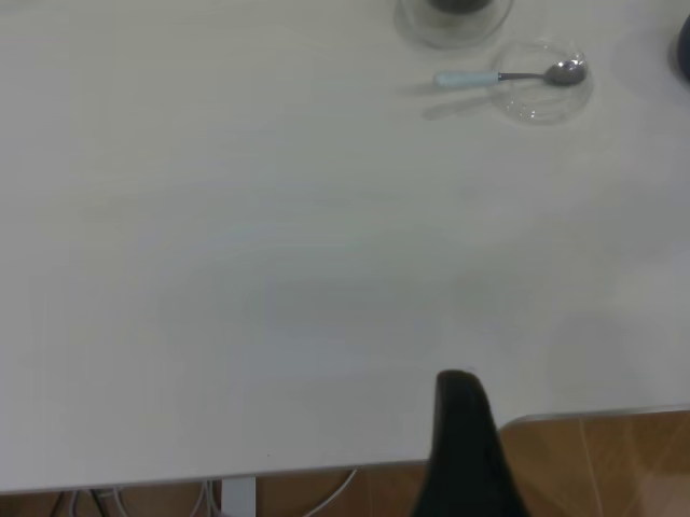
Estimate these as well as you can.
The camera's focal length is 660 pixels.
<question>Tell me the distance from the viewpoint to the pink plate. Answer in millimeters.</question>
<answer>I can't answer that: there isn't a pink plate in the photo.</answer>
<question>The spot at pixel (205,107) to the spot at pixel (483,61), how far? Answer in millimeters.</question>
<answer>Roughly 250 mm in a straight line.</answer>
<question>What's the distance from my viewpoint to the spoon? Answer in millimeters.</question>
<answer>Close to 585 mm.</answer>
